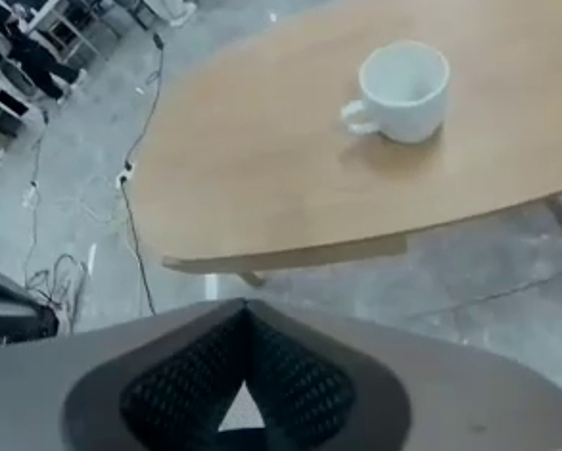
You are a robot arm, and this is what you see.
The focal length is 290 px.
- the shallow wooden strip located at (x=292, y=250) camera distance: 0.417 meters.
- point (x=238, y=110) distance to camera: 0.536 meters.
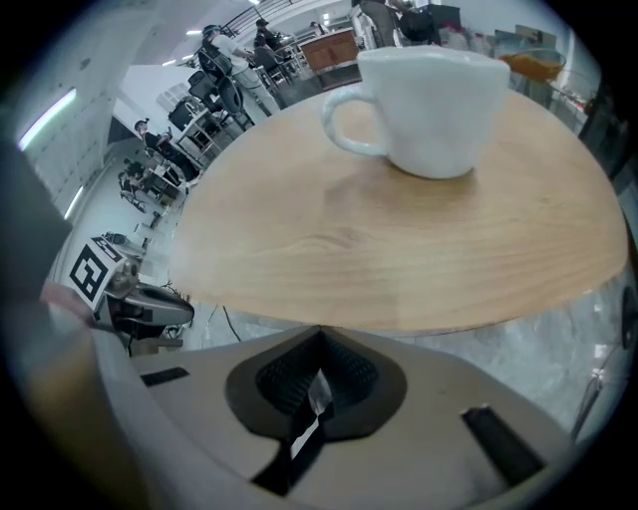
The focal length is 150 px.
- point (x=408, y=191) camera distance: 0.110 meters.
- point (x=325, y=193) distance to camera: 0.145 meters.
